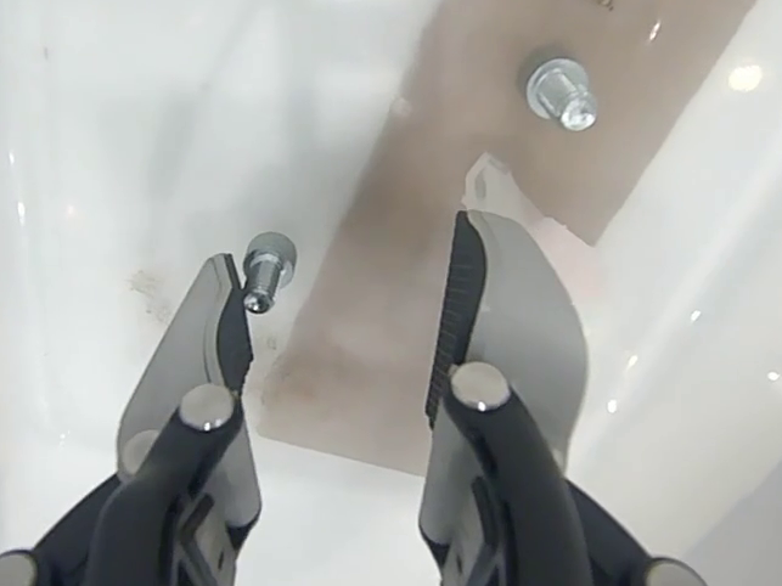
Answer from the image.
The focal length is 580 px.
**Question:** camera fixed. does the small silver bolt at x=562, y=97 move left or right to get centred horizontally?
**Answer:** left

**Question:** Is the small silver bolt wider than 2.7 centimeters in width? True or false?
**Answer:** false

